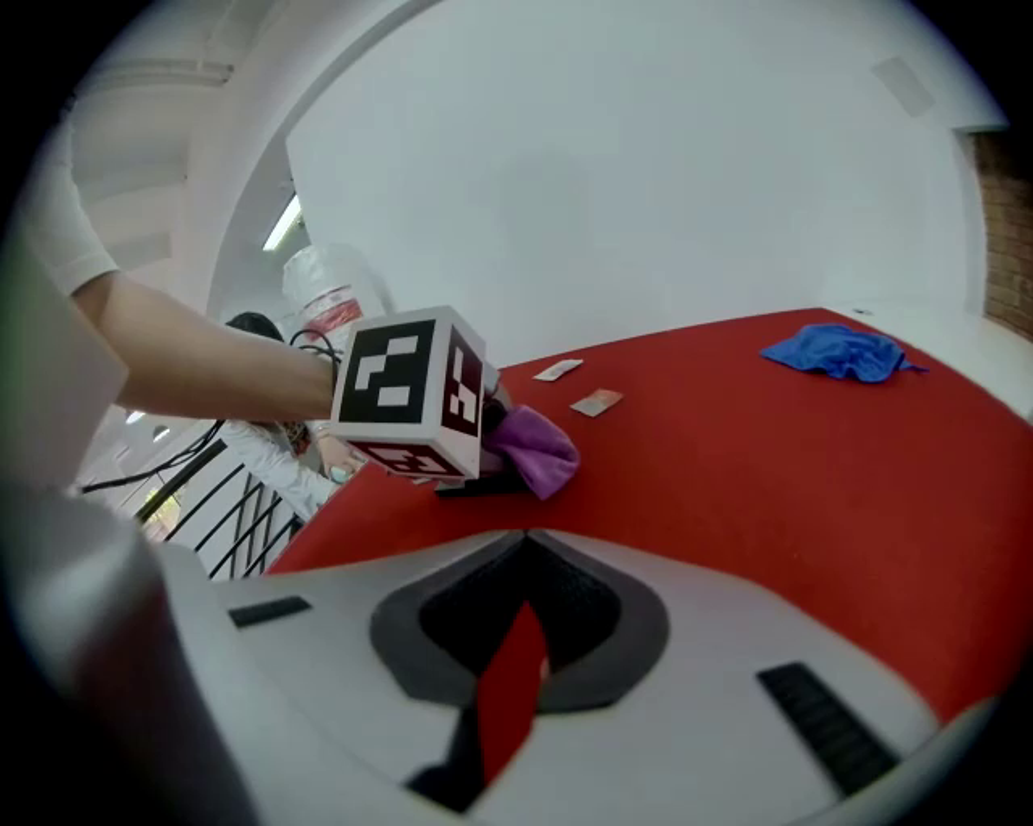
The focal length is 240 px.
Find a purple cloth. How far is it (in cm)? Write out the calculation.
Location: (536, 446)
Opposite edges: (504, 421), (568, 480)
Span in the image = sqrt((568 - 504)^2 + (480 - 421)^2) = 87 px
True span: about 9.0 cm
Distance from the camera = focal length * true span / span in the image = 240 * 9.0 / 87 = 24.8 cm
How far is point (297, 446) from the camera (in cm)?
98.2
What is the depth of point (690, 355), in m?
0.43
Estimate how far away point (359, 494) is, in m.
0.38
